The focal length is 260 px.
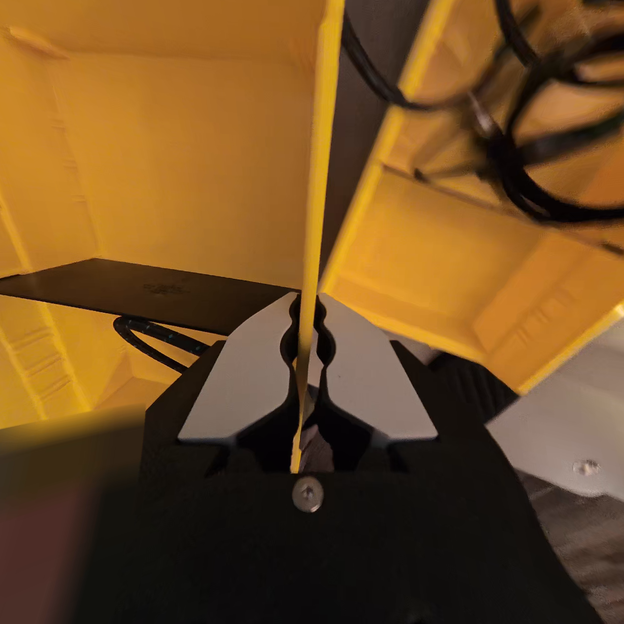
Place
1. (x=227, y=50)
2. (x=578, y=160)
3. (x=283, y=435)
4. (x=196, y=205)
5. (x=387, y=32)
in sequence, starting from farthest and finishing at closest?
(x=578, y=160)
(x=387, y=32)
(x=196, y=205)
(x=227, y=50)
(x=283, y=435)

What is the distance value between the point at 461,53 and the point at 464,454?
29.4 cm

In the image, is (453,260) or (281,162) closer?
(281,162)

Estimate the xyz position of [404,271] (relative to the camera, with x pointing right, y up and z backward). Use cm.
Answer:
(11.0, 4.7, -31.0)

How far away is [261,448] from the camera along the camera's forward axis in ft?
0.228

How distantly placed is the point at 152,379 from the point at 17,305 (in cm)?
11.8

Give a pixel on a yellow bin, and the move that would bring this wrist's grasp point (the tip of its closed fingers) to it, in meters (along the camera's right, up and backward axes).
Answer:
[169,152], offset (-0.093, 0.099, -0.028)

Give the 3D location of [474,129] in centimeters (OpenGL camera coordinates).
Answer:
(14.4, 16.1, -23.2)

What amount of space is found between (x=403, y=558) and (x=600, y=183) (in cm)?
33.9

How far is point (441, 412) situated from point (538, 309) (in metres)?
0.257

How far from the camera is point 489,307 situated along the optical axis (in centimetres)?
30.9

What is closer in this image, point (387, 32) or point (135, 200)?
point (135, 200)

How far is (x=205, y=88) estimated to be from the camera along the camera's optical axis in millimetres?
156

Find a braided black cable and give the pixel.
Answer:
(157, 332)

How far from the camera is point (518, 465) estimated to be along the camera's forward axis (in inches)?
17.69

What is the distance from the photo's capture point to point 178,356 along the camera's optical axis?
0.751 ft

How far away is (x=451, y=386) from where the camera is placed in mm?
363

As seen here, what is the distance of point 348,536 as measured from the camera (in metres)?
0.045

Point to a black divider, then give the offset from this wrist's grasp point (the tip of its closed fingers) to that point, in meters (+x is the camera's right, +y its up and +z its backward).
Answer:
(141, 287), offset (-0.111, 0.010, -0.028)

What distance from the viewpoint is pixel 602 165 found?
231 millimetres
